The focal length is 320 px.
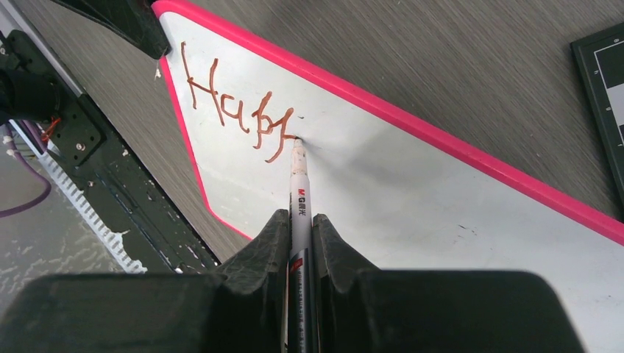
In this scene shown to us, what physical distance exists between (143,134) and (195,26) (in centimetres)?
31.9

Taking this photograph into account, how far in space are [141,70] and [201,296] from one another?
18.04 inches

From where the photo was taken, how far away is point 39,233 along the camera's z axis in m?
0.481

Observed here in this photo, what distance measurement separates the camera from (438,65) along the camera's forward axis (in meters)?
0.337

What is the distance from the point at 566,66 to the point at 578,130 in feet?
0.213

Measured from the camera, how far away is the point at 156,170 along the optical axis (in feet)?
1.401

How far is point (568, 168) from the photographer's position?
322 millimetres

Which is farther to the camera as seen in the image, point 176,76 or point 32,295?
point 176,76

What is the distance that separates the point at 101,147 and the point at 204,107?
12.71 inches

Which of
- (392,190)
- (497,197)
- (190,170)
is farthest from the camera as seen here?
(190,170)

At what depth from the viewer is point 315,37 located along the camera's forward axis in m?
0.361

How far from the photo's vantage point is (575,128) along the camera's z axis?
0.316 metres

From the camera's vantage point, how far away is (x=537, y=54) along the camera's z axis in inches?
12.43

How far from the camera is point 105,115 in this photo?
0.434 m

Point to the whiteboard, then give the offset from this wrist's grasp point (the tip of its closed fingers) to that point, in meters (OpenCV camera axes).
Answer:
[441,198], offset (0.068, -0.009, 0.005)

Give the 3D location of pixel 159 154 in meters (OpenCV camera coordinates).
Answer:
(-0.198, -0.035, 0.423)

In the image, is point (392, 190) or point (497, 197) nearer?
point (497, 197)

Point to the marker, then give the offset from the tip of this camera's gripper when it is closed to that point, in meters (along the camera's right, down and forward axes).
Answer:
[299,180], offset (-0.001, -0.018, 0.000)

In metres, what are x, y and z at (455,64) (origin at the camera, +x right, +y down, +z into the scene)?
(0.155, -0.123, 0.333)
